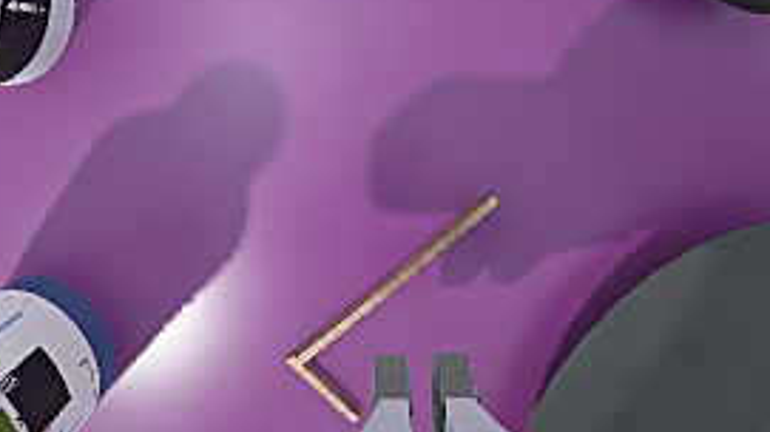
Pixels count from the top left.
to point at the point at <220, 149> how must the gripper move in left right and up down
Left 5.7cm and up 5.0cm.
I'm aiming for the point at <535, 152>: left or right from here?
Right.
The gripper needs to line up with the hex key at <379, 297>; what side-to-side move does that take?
Left 1.0cm.
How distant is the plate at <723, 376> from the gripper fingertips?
Around 12.7cm.
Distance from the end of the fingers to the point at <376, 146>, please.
Around 6.8cm.
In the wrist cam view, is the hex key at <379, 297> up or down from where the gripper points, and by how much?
Up 0.7cm.
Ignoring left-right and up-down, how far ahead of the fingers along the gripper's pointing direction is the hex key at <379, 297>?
Around 3.7cm.
